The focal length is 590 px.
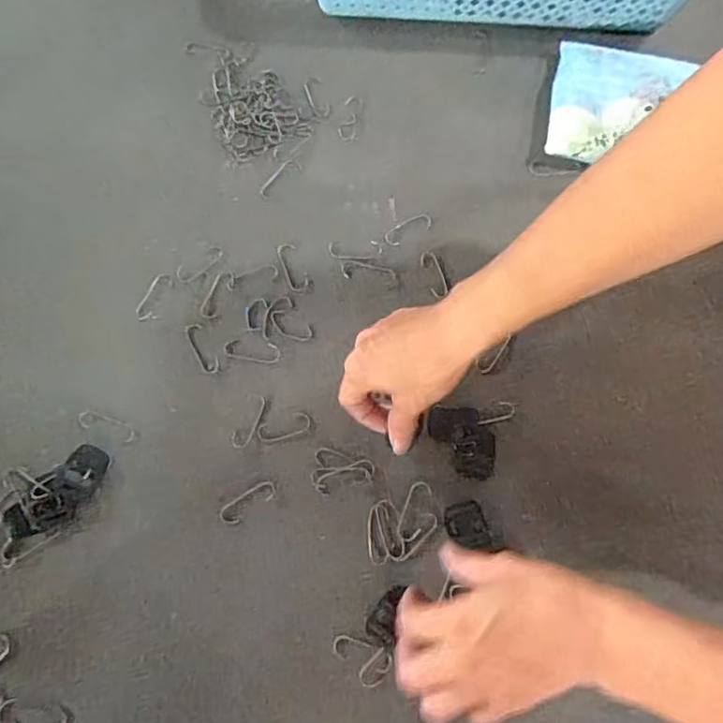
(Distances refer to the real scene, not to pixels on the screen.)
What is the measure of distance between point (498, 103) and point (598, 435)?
1.003 ft

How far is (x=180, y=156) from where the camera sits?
0.507 m

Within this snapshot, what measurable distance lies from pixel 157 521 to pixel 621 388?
366 millimetres

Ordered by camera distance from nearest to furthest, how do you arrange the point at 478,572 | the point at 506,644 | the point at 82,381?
the point at 506,644 < the point at 478,572 < the point at 82,381

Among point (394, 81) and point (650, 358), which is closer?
point (650, 358)

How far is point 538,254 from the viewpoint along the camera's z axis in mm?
322

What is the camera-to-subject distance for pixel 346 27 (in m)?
0.554

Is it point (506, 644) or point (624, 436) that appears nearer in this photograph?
point (506, 644)

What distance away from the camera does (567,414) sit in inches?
18.10

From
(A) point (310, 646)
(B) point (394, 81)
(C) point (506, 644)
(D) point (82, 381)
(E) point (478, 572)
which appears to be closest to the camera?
(C) point (506, 644)

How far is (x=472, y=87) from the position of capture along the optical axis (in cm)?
53.7

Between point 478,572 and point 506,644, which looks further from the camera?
point 478,572

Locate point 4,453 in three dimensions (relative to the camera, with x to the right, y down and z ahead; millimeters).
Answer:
(-266, 69, 440)

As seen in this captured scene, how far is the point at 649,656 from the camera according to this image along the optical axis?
0.881ft

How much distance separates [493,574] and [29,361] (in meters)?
0.372

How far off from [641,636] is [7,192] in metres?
0.548

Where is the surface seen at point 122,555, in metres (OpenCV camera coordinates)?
(-0.172, 0.140, 0.426)

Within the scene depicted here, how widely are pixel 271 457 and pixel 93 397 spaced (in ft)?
0.475

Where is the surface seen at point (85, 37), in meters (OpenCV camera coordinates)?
(-0.246, -0.288, 0.527)

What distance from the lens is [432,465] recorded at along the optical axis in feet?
1.451

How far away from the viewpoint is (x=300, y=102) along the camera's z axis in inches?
20.58

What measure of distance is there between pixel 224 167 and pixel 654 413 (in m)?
0.405

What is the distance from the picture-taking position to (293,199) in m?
0.501
